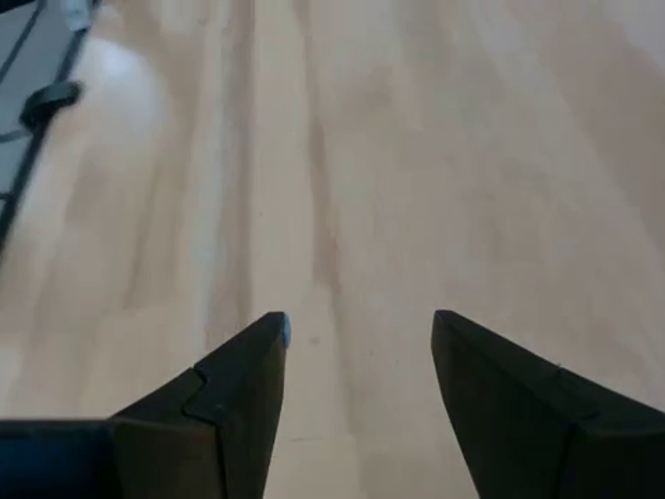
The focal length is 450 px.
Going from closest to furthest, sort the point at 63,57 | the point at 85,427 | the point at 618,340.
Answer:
the point at 85,427
the point at 618,340
the point at 63,57

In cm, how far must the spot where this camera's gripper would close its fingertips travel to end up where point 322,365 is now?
10.3

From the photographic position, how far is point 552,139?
0.804 feet

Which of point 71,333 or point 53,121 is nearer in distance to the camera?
point 71,333

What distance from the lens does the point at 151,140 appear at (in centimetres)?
33.3

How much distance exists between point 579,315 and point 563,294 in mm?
11

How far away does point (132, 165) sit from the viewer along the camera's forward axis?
1.055ft

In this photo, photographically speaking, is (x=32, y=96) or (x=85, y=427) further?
(x=32, y=96)

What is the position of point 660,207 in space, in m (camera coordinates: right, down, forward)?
(0.150, -0.019, 0.210)

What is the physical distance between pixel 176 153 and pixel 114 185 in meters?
0.05

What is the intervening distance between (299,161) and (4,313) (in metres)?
0.21

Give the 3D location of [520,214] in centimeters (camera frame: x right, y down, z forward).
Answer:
(9.3, -1.7, 22.5)

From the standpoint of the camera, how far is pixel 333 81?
31.8 centimetres

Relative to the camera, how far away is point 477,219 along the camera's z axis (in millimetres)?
229

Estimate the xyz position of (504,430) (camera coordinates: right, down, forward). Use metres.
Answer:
(0.028, 0.030, 0.074)

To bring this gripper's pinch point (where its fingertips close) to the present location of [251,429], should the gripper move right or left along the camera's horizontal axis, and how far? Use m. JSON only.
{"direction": "left", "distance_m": 0.020}

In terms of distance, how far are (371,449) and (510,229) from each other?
0.401 feet

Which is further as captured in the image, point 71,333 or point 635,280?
point 71,333

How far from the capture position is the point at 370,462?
179mm

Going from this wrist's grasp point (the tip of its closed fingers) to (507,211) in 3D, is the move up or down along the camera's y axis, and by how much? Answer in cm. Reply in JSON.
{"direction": "up", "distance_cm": 3.9}

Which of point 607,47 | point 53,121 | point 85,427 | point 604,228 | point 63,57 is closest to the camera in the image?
point 85,427

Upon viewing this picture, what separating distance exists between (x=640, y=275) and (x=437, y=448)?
0.376 feet

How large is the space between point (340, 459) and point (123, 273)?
6.69 inches

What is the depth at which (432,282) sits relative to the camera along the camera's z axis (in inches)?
8.51

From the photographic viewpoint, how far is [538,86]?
0.27 meters

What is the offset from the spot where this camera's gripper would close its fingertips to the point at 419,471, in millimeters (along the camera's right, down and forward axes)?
(27, 67, 64)

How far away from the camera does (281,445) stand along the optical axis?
19.1 cm
